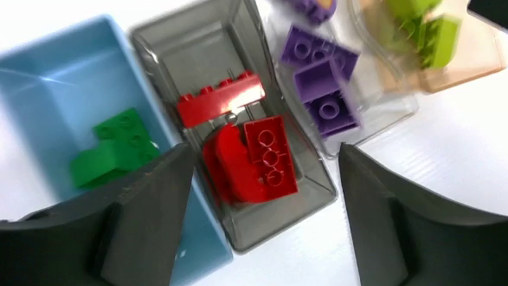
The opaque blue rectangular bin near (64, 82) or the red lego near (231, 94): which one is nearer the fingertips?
The red lego

